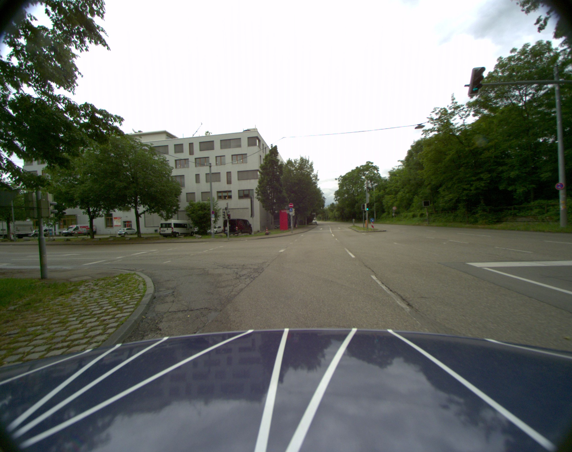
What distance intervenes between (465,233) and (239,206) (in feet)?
118

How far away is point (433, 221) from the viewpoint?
28174 mm

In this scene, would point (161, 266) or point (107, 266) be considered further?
point (107, 266)

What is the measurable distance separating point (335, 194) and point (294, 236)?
194 ft

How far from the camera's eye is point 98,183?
79.5ft

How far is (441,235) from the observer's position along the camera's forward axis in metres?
15.2

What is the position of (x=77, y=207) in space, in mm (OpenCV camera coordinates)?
(-29481, -2955, 28184)

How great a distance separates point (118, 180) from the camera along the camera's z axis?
23840 millimetres

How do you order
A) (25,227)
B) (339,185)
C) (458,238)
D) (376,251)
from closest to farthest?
(376,251) → (458,238) → (25,227) → (339,185)

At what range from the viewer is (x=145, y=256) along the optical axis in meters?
13.5

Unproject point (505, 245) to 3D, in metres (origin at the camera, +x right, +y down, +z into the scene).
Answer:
(10.02, 0.80, 9.23)

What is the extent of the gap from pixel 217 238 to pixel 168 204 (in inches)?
419

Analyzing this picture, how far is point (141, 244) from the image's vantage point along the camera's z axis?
76.1ft

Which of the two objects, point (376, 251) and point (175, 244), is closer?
point (376, 251)

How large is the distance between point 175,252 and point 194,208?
1510 centimetres

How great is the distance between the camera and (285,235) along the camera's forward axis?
2485 cm

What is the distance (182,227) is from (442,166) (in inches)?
1270

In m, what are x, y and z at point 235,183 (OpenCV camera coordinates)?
(-10.86, -9.36, 41.99)

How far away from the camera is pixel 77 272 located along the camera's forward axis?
9.48 m

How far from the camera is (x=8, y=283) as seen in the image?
23.3 feet

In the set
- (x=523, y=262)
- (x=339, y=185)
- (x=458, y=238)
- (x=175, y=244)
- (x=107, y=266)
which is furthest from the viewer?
(x=339, y=185)

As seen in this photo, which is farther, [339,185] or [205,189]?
[339,185]

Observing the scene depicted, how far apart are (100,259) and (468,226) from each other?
102 feet
